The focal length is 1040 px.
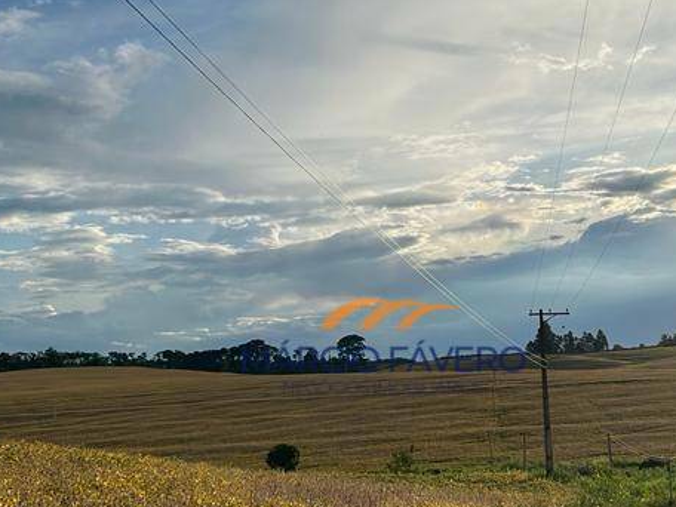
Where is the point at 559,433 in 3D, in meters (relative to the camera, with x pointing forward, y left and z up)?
(68.76, -14.84, -12.14)

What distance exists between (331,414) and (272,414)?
15.1 feet

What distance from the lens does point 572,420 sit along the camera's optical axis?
242 feet

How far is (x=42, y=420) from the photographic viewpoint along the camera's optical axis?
73.0m

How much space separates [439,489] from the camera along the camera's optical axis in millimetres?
28022

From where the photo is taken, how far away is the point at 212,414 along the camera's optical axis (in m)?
76.9

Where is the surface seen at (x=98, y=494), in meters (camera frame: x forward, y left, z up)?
(14.02, 3.27, -3.31)

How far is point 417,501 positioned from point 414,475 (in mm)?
27134

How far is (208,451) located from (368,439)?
10.6 metres

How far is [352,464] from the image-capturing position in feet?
182

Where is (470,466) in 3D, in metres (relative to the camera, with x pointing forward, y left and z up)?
(54.34, -7.03, -11.33)

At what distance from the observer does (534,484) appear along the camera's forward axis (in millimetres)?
36899

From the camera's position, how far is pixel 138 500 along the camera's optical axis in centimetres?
1376

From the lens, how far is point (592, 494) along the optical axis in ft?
95.0

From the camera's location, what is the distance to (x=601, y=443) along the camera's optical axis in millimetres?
63452

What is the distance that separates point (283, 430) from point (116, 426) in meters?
11.8
